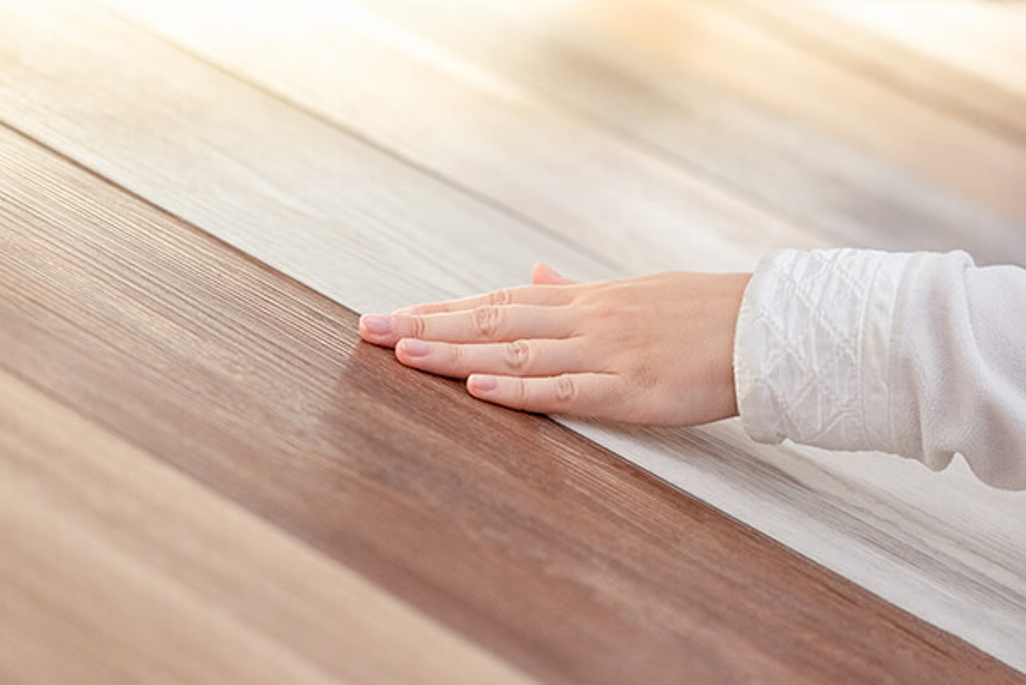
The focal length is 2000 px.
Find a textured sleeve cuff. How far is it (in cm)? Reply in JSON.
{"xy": [817, 348], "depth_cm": 91.7}
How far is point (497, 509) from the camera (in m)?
0.819
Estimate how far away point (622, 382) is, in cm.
93.8
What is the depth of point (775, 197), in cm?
129.1
